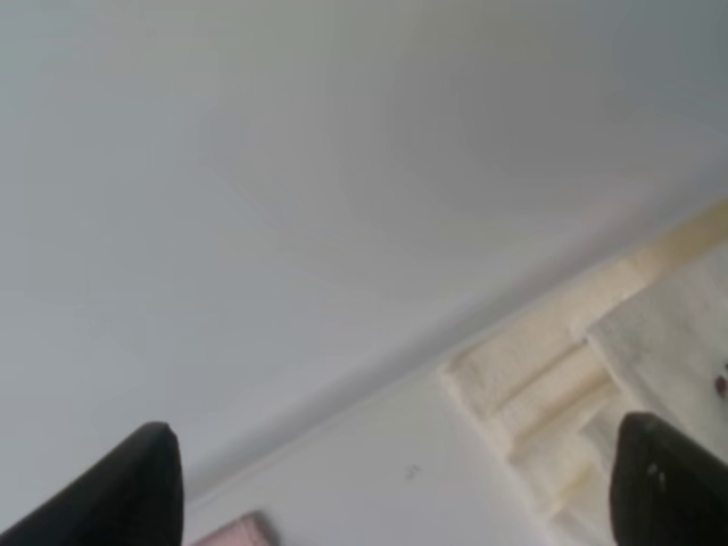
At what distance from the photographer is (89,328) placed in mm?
207

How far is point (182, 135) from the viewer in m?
0.207

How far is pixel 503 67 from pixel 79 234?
13.7 centimetres

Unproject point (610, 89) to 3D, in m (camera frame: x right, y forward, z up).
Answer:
(0.078, 0.220, 0.057)

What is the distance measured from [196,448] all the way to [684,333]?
0.156 meters

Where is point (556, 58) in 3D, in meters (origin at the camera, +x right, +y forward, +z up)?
(0.060, 0.217, 0.066)

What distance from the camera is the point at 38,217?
0.202 meters

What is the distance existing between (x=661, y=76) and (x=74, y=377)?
0.204m

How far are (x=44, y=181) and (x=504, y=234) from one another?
0.138 metres

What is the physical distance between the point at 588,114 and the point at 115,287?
0.509 feet

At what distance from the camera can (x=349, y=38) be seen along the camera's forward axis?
0.688ft

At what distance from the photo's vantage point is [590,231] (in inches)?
8.77

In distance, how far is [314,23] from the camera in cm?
20.8

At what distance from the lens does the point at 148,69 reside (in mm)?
204

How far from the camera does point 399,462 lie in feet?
0.729

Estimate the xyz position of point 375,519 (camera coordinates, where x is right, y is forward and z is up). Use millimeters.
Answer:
(4, 223, -80)

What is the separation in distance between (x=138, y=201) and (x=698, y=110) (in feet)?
0.584

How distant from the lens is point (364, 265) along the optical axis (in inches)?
8.44
